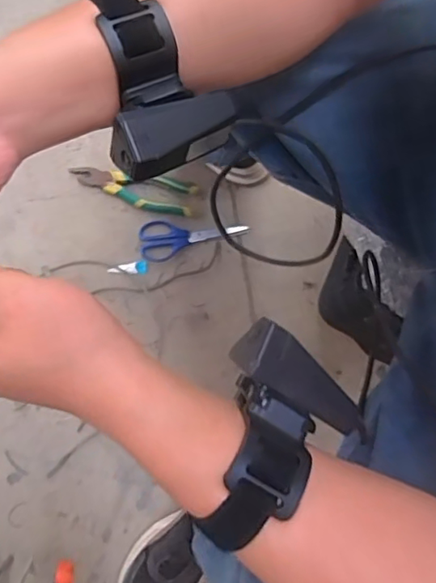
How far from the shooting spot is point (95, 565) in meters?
0.81

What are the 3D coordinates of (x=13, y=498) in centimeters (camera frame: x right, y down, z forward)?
(-29.3, 28.9, 80.3)

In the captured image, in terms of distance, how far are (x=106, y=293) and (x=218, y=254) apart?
0.18 m

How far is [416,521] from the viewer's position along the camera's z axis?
0.902ft

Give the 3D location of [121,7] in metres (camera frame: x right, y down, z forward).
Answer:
(-0.050, -0.148, 0.271)

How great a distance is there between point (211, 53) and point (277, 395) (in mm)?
190

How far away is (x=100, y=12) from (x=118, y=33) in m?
0.02

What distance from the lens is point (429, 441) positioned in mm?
388

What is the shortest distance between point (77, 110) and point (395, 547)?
0.847ft

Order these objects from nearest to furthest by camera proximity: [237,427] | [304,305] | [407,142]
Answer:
[237,427] → [407,142] → [304,305]

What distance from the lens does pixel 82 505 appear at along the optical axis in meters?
0.81

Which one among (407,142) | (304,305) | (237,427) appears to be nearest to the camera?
(237,427)

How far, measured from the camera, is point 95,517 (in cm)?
81.3

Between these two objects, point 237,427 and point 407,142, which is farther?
point 407,142

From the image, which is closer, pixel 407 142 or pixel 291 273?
pixel 407 142

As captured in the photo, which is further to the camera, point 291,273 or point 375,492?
point 291,273

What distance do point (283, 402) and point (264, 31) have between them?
0.20m

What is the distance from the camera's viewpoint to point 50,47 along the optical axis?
0.27 metres

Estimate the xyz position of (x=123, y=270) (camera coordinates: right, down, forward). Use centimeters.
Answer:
(-14.8, -3.6, 84.5)

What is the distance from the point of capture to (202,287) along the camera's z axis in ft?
2.80

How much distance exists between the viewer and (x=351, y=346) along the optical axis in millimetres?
842

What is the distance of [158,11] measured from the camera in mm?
275

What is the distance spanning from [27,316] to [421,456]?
0.902ft
